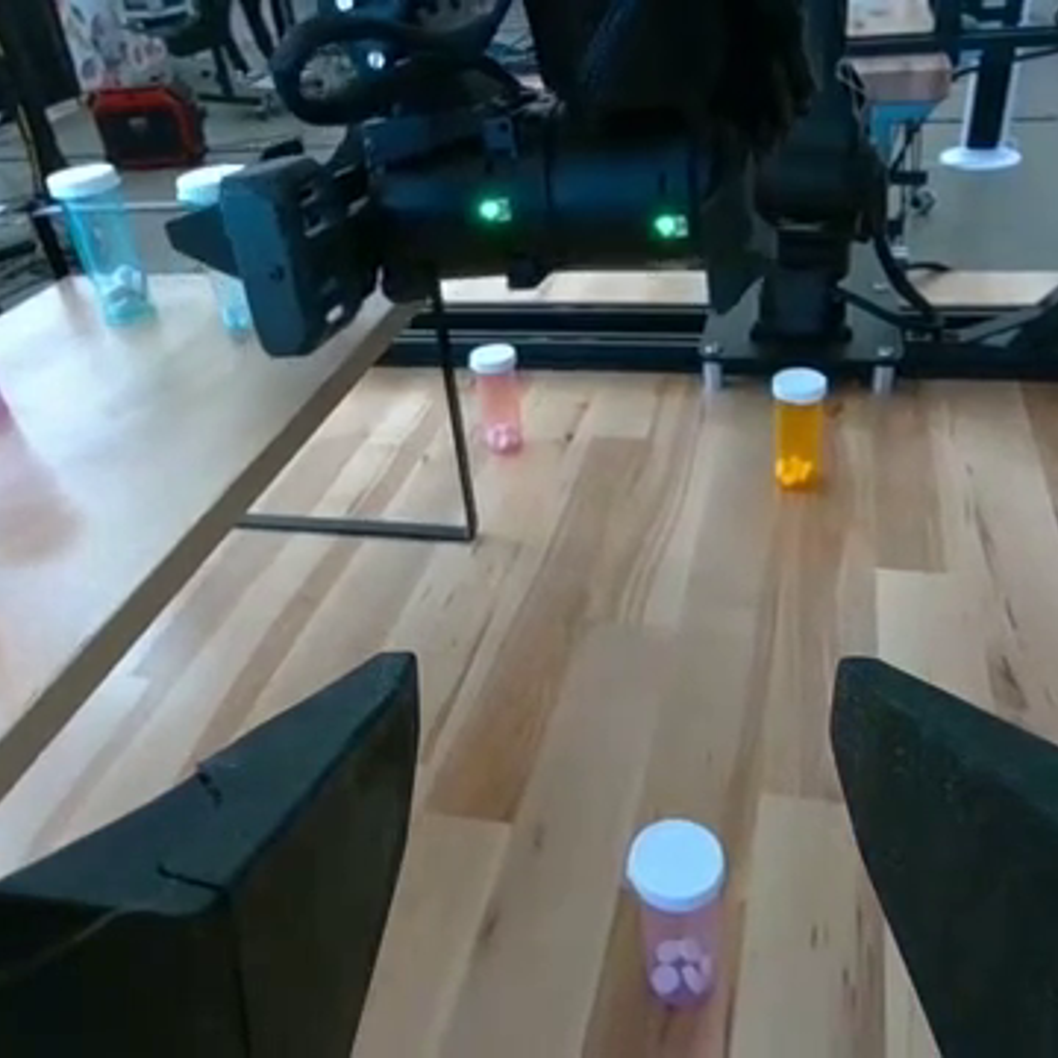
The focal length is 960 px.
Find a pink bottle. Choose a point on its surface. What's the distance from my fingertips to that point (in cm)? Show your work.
Where the fingertips would meet: pixel (646, 702), depth ≈ 11.0 cm
Pink bottle: pixel (674, 912), depth ≈ 26.6 cm
Ahead = object depth - fingertip depth = 26.6 - 11.0 = 15.6 cm
Right of the fingertips ≈ 2.2 cm
Down from the fingertips ≈ 8.6 cm
Total distance = sqrt(ahead^2 + right^2 + down^2) = sqrt(15.6^2 + 2.2^2 + 8.6^2) = 17.9 cm
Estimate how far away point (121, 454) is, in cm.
31.9
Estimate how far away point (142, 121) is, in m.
4.326
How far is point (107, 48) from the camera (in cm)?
436.3
